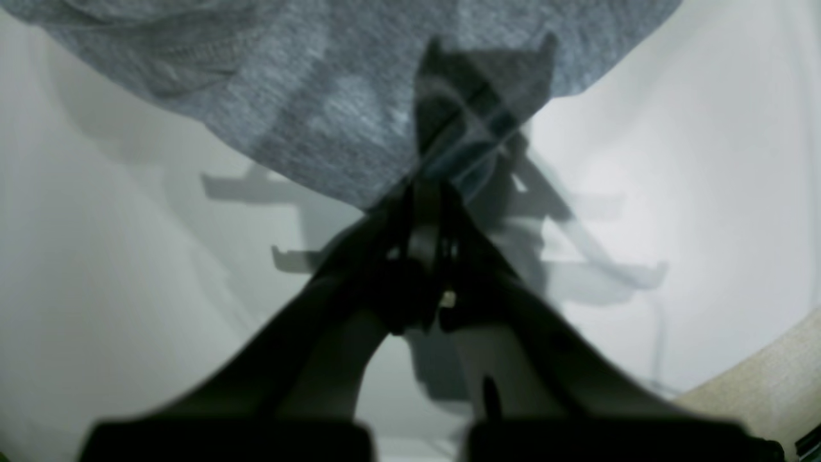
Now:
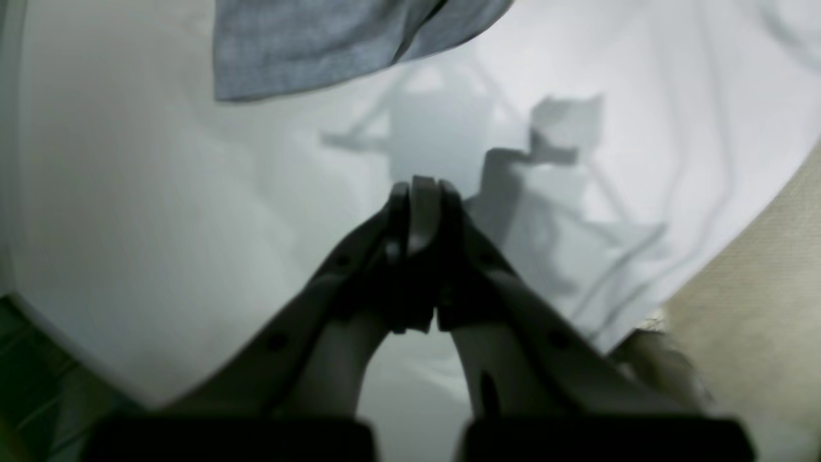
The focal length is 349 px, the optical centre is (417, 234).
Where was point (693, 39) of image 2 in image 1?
[812, 80]
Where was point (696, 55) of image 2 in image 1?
[804, 109]
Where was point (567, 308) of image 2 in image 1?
hidden
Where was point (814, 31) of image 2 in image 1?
out of view
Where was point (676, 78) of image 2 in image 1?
[759, 136]
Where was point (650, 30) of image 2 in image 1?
[759, 41]
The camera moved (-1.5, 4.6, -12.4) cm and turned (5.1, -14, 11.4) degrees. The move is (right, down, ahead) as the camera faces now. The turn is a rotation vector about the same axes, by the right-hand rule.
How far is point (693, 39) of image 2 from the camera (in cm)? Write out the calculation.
Match in image 1: (812, 80)
Lens distortion: too large to triangulate
Depth by eye ≈ 21.7 cm
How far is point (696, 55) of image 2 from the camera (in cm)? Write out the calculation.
Match in image 1: (804, 109)
Lens distortion: too large to triangulate
Depth by eye ≈ 21.9 cm
